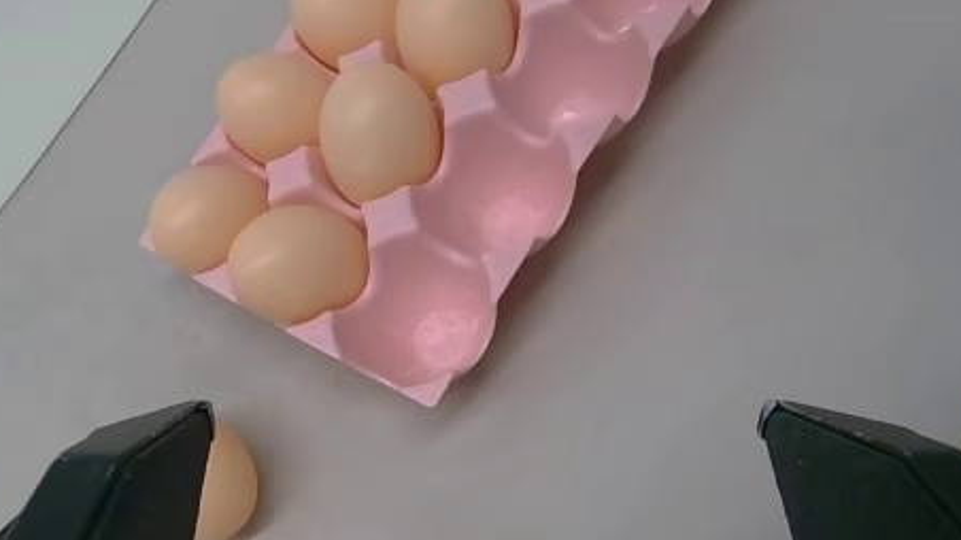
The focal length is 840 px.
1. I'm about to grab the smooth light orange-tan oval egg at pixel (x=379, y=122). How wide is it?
Maybe 3.7 cm.
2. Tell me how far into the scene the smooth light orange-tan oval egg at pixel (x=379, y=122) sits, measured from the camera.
26.4 cm, roughly.
